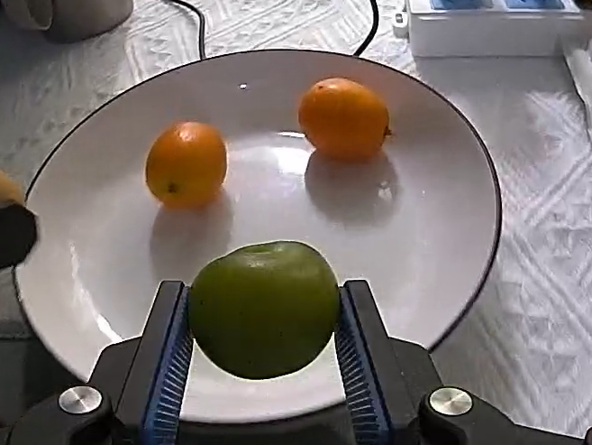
Q1. Counting the yellow fruit at pixel [186, 164] and the power strip, how many lie further right in the image than the power strip: none or one?
A) none
B) one
A1. A

Q2. To bring the power strip toward the yellow fruit at pixel [186, 164], should the gripper drag it leftward in the image?
A) no
B) yes
A2. B

Q3. If your eyes travel up the frame, which of the yellow fruit at pixel [186, 164] or the power strip is the final one they meet?
A) the power strip
B) the yellow fruit
A3. A

